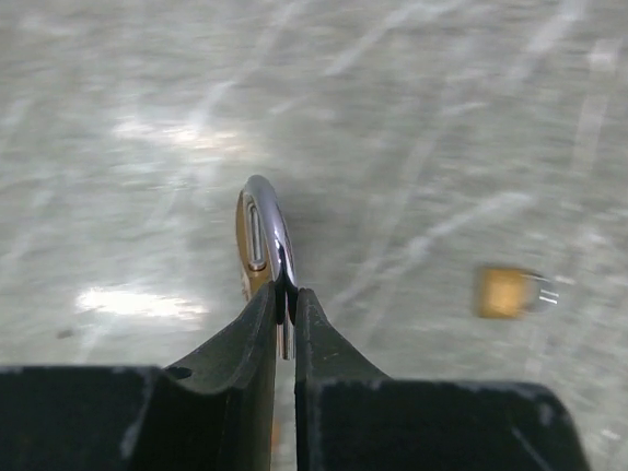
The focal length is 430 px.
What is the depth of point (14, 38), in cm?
24.6
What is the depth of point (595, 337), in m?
0.331
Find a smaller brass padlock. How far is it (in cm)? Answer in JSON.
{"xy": [510, 292], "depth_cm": 30.2}
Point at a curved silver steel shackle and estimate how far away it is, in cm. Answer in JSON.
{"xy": [267, 237], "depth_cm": 13.5}
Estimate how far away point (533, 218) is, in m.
0.309
